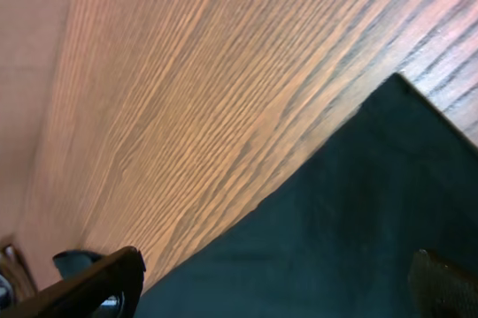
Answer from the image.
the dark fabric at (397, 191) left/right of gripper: right
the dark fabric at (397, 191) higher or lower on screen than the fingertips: higher
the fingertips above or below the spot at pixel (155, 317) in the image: above
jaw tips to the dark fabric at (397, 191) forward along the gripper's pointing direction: 0.05 m
